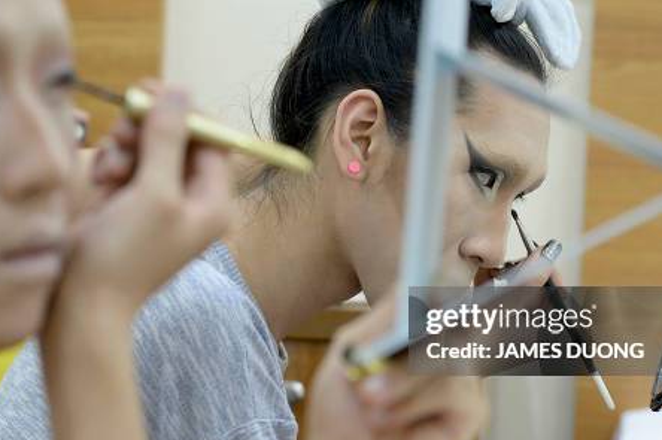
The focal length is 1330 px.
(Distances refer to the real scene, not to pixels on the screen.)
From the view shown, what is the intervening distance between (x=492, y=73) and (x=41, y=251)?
0.19 m

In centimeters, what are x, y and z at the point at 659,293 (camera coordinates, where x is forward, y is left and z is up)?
(238, -59, -13)

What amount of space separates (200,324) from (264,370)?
0.08m

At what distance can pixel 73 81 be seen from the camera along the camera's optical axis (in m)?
0.56

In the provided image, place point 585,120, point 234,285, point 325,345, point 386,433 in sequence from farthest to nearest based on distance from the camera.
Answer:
point 325,345, point 234,285, point 386,433, point 585,120

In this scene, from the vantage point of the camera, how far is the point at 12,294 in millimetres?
521

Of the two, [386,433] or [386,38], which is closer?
[386,433]

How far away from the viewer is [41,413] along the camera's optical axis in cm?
95

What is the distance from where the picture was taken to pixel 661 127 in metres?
2.55

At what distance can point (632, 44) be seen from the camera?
258cm

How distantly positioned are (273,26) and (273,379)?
5.74 ft

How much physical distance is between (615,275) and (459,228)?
156cm

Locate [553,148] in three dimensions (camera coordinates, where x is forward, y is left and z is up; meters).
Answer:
(2.65, -0.44, 0.14)

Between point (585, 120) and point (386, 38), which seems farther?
point (386, 38)

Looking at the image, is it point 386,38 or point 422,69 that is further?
point 386,38

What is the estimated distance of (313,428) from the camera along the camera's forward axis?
0.60 metres

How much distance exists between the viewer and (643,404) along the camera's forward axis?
2.41 meters

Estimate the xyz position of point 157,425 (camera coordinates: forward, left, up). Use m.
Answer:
(0.98, 0.13, -0.15)

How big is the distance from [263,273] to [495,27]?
11.4 inches

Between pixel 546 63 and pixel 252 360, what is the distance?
1.25 ft

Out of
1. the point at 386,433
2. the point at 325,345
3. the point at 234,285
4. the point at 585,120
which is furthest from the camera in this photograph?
the point at 325,345

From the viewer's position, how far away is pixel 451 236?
1070mm

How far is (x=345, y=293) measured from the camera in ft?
3.92
